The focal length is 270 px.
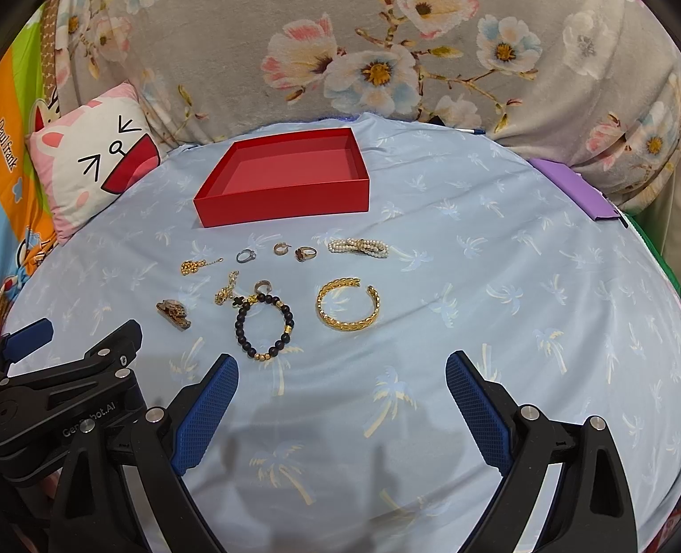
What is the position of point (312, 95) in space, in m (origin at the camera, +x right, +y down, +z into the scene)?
(-0.068, -0.432, 0.549)

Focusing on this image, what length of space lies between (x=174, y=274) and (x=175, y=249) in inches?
2.10

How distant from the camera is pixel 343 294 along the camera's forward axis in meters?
0.267

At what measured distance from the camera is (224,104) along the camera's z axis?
0.549 metres

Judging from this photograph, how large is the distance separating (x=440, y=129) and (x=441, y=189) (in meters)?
0.236

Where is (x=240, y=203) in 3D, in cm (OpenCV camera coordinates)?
(-13.3, -9.7, 33.9)

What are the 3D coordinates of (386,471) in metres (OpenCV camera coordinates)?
(0.031, 0.134, 0.152)

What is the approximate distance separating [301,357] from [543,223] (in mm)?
410

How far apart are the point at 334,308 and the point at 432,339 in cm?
9.3

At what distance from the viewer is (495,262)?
290mm

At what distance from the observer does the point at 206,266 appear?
0.303 meters

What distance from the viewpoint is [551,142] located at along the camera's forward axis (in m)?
0.492

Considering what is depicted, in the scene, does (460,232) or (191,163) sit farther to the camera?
(191,163)

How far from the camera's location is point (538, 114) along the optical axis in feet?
1.483

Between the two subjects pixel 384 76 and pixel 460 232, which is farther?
pixel 384 76

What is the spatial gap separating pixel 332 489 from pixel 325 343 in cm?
12.1

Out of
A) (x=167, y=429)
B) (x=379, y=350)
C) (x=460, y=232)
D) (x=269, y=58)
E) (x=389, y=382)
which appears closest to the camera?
(x=167, y=429)

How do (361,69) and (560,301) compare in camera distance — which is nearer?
(560,301)

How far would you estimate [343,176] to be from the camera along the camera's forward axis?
1.444ft

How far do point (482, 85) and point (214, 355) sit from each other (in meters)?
0.726

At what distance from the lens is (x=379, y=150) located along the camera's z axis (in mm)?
501

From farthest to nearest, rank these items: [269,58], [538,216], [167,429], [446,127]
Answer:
[446,127] → [269,58] → [538,216] → [167,429]

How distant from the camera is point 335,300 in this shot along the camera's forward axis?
0.263 m
